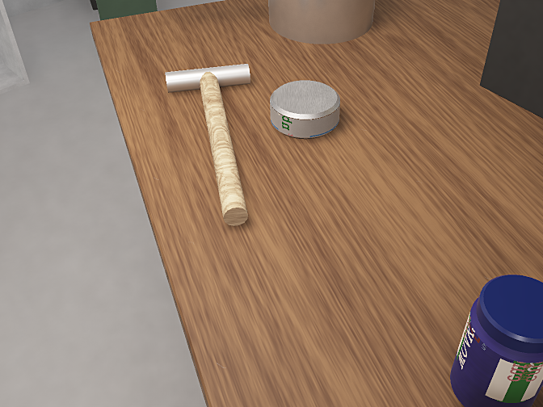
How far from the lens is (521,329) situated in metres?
0.373

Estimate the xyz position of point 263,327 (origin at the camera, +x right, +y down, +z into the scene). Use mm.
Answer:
(-6, 106, 504)

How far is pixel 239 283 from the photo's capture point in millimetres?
540

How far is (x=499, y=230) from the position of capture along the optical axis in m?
0.584

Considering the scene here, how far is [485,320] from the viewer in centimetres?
38.5

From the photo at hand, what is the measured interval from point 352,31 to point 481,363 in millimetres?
607

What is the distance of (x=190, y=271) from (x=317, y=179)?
7.20 inches

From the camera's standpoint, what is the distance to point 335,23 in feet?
2.834

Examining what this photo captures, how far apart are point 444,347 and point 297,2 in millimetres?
558

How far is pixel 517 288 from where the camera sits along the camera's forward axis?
0.398 metres

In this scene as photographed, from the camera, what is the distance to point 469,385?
42.3 cm

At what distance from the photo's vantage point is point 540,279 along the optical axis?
21.14 inches

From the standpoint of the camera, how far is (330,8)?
84.7cm

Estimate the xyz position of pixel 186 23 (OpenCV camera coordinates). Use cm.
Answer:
(-13.6, -28.7, 94.6)

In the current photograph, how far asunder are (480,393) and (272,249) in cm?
23.1

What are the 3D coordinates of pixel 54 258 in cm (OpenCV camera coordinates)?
(-58.8, 14.8, 160.7)

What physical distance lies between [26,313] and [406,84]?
1.124 m
